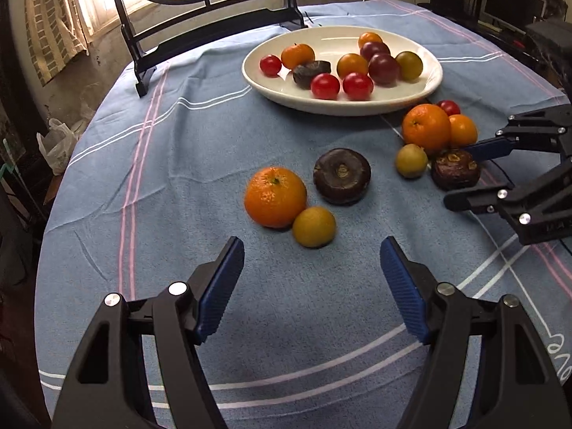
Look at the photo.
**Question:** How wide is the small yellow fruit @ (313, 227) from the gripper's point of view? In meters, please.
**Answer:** 0.029m.

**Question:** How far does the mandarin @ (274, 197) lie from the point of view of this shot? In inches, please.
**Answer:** 5.8in.

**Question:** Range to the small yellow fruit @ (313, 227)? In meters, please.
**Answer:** 0.145m.

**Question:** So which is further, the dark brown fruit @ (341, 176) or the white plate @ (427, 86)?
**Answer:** The white plate.

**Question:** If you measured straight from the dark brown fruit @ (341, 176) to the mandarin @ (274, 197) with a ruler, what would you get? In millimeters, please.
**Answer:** 50mm.

